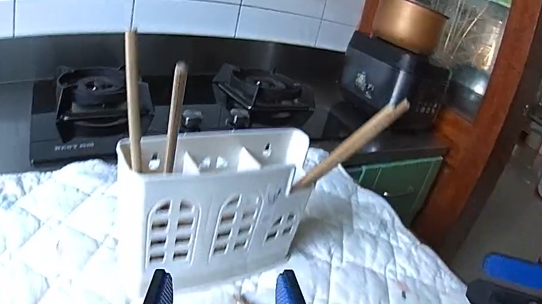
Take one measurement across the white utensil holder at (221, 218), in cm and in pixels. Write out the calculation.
Real size ≈ 15.1 cm
Edges: (209, 132), (218, 281)
Size in pixels = √((218 - 209)² + (281 - 132)²) = 149 px
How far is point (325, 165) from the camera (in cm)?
34.6
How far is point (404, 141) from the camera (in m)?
0.923
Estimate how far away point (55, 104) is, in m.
0.736
